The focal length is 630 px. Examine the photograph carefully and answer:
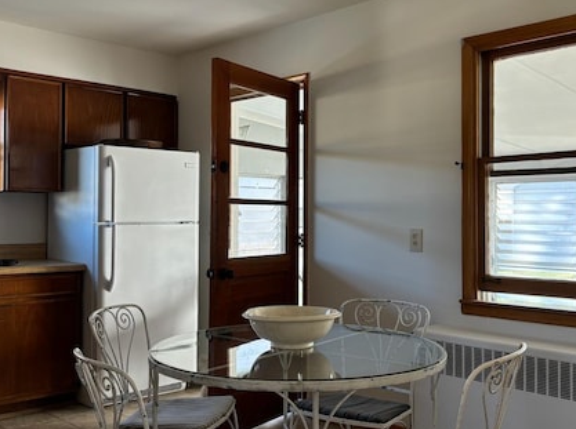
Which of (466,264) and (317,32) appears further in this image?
(317,32)

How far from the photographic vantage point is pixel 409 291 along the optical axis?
3444 millimetres

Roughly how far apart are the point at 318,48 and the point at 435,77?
2.97 feet

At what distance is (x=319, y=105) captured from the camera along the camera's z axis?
3.92 meters

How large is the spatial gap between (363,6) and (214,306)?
1.94m

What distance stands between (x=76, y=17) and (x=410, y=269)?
8.64 ft

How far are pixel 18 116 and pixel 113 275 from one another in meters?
1.22

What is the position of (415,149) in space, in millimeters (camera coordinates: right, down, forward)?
(695, -355, 3426)

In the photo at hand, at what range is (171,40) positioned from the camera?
15.1 feet

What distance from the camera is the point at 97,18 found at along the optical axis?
4.08 metres

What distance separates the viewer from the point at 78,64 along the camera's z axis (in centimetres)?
452

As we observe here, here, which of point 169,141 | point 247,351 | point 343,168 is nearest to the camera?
point 247,351

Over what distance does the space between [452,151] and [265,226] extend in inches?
46.7

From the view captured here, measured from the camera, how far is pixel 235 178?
11.6 ft

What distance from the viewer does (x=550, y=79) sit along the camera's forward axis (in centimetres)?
301

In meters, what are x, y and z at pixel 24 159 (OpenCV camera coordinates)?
(-1.71, -0.36, 4.14)

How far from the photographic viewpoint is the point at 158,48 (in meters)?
4.84

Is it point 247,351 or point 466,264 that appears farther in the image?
point 466,264

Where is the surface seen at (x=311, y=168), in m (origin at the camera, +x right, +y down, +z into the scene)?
(0.15, -0.29, 3.97)

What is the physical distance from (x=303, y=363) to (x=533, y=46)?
1961mm

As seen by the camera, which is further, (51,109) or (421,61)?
(51,109)

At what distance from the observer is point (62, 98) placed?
436 cm

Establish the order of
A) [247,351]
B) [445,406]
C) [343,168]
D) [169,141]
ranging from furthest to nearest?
1. [169,141]
2. [343,168]
3. [445,406]
4. [247,351]
